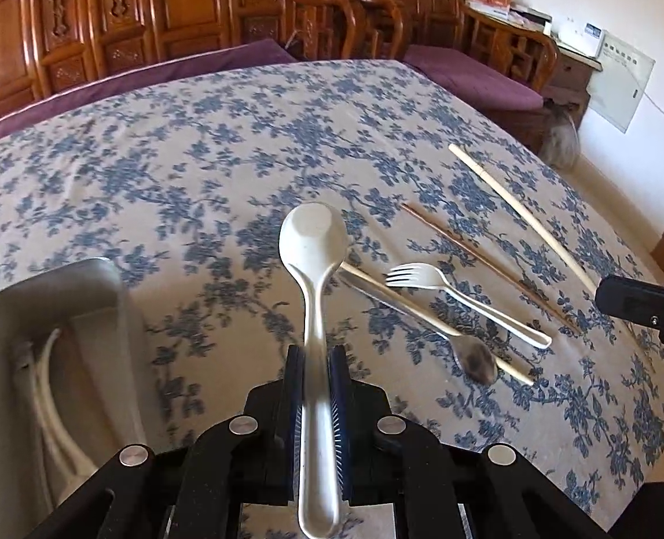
**Question:** Which one is deeper in the image, the brown chopstick seen at (488, 262) or the pale chopstick seen at (411, 306)?
**Answer:** Farther: the brown chopstick

**Question:** How much farther off is the metal spoon seen at (476, 366) than the white spoon seen at (312, 245) in metres? A rough figure will do.
**Answer:** by 0.08 meters

**Question:** In this picture, how far from the camera is the white fork seen at (463, 297) in metres? A rough figure will do.
**Answer:** It's roughly 0.26 meters from the lens.

**Question:** Straight-line distance, the metal spoon seen at (476, 366) to the surface at (308, 17) in metres? A rough figure will do.
**Answer:** About 1.02 meters apart.

**Question:** How distant is the white spoon seen at (312, 245) from the pale chopstick seen at (411, 306) in metres? A rough figure will do.
**Answer:** 0.14 meters

**Question:** What's the depth to the blue-flowered cloth seen at (179, 176) in metres? A rough figure will do.
**Answer:** The camera is 0.34 meters from the blue-flowered cloth seen at (179, 176).

